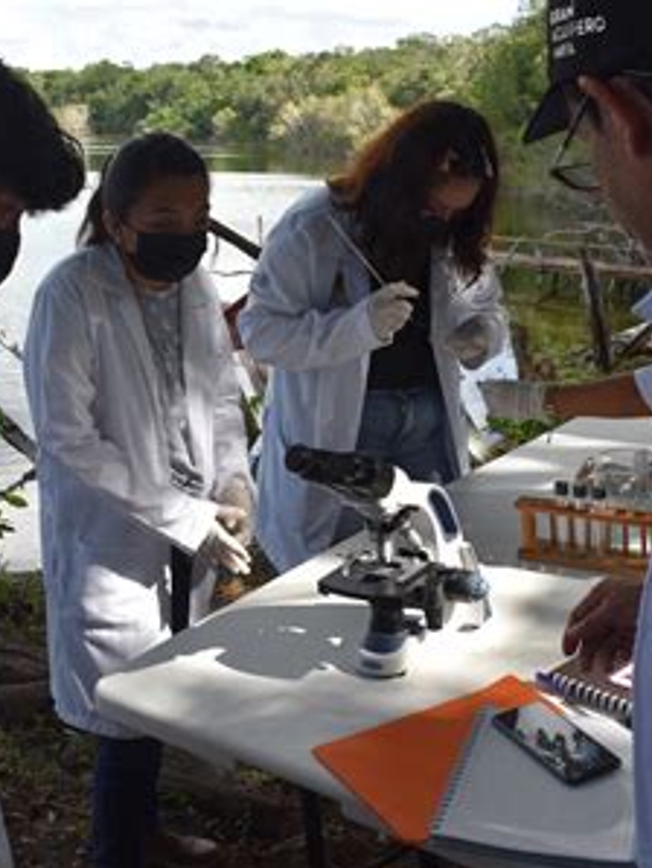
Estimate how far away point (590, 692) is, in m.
1.731
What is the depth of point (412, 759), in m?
1.591
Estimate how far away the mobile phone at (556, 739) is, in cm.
157.5
